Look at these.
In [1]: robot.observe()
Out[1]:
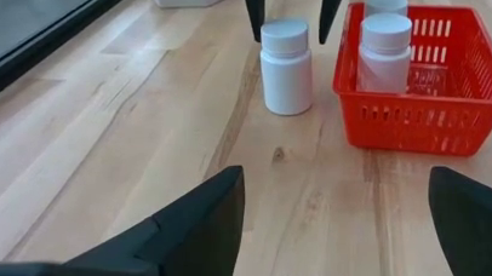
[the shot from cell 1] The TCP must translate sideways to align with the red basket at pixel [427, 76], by 101mm to the right.
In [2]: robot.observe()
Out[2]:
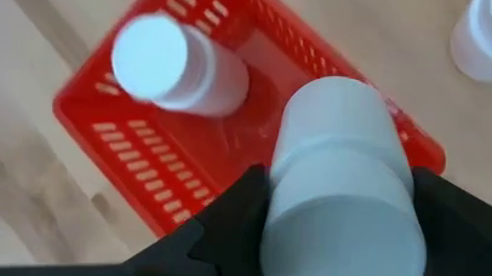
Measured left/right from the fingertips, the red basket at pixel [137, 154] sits 96mm to the left.
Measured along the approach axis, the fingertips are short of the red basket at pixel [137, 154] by 86mm.
